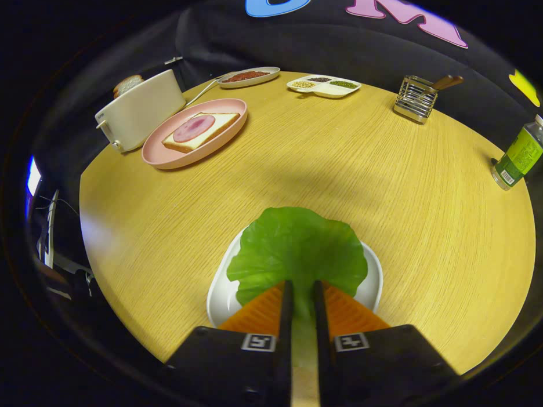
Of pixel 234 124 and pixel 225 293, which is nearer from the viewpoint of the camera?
pixel 225 293

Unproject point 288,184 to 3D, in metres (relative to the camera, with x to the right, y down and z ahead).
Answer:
(0.020, -0.026, 0.223)

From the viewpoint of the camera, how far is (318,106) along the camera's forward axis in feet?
1.04

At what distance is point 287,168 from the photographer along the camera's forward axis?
0.785 feet

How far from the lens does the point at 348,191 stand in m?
0.20

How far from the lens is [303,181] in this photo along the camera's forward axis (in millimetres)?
222

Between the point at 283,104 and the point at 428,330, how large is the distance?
0.48 metres

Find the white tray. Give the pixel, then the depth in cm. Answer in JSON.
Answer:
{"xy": [373, 273], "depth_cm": 13.8}

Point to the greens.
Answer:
(297, 250)

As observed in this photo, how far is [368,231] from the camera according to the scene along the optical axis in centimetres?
17.2

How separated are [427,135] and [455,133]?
0.11 m

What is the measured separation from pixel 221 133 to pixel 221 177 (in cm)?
7.8

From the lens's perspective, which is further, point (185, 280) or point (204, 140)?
point (204, 140)

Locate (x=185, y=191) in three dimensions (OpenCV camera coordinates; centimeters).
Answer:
(-12.2, -2.0, 25.0)

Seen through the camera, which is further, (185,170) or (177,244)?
(185,170)

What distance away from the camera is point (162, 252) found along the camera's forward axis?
201 millimetres

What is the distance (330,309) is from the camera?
0.09 m

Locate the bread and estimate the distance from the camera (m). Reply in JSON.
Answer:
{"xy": [201, 130], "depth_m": 0.272}

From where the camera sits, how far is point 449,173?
0.593 ft

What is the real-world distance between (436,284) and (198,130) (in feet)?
1.31

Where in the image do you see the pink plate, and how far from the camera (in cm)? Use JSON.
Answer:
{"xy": [161, 158], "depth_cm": 28.9}

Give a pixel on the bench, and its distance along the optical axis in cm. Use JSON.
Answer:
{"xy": [336, 170], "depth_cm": 22.2}
